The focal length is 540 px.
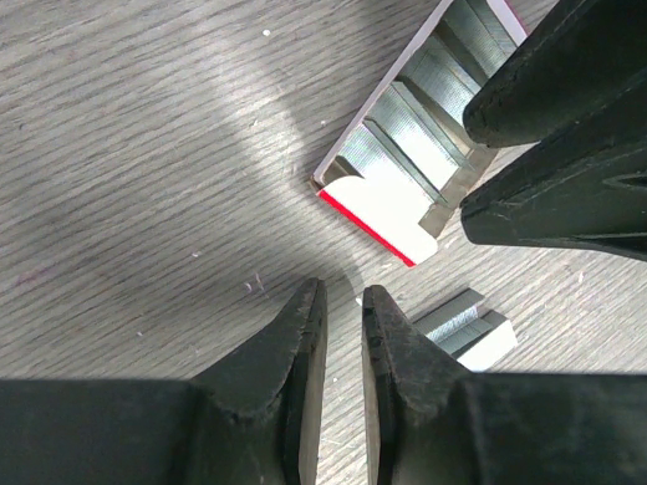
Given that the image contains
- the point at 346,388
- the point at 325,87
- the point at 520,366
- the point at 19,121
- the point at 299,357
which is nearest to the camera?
the point at 299,357

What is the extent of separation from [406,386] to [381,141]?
3.19 inches

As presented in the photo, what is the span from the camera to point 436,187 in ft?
0.499

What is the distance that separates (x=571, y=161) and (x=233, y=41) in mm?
78

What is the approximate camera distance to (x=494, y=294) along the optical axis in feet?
0.598

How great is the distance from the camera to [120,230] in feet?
0.412

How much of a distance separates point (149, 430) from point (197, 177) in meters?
0.102

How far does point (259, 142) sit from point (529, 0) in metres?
0.092

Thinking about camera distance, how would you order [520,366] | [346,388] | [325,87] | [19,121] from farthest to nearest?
[520,366] > [346,388] > [325,87] > [19,121]

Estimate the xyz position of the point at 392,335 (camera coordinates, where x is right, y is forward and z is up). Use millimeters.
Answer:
(13, 100, -17)

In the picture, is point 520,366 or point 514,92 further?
point 520,366

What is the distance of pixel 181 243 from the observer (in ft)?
0.434

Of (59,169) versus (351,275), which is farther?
(351,275)

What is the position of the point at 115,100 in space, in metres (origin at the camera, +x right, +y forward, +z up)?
(-0.045, 0.117, 0.031)

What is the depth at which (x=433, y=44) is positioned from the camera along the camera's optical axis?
141mm

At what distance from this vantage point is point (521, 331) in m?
0.193

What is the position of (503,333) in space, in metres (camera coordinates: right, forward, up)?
(0.061, 0.178, -0.031)

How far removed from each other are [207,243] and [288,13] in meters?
0.059

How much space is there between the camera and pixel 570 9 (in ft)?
0.337

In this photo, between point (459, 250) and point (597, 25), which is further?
point (459, 250)

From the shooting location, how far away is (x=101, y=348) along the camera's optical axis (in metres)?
0.132

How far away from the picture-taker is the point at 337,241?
0.493 ft

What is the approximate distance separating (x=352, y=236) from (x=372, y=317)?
0.144ft
